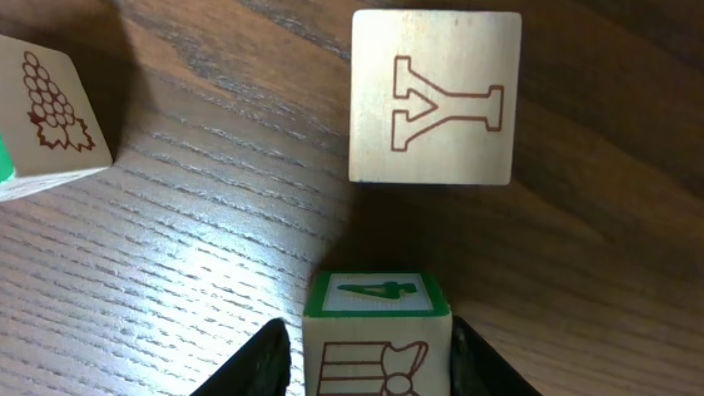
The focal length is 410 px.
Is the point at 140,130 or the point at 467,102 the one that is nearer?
the point at 467,102

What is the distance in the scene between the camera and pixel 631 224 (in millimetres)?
104

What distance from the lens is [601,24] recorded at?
3.83 inches

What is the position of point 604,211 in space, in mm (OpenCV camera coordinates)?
(66, 3, 104)

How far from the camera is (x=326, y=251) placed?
107mm

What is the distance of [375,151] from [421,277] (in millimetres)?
42

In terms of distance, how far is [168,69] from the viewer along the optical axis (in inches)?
3.98

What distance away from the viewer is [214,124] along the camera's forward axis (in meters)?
0.10

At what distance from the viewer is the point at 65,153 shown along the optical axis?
0.09m

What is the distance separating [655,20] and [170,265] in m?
0.14

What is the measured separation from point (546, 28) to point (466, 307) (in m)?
0.07

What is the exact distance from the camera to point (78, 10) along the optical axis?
10.0 cm

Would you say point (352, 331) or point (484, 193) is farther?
point (484, 193)

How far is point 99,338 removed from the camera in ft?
0.37

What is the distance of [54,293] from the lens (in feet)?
0.36

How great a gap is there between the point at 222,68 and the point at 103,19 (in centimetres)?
3.1

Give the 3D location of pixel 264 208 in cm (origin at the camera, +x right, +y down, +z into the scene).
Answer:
(-2.2, 0.3, 10.6)

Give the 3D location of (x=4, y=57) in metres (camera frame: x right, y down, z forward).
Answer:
(-0.069, -0.028, 0.081)

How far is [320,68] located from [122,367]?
0.323 ft

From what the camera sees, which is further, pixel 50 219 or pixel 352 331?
pixel 50 219
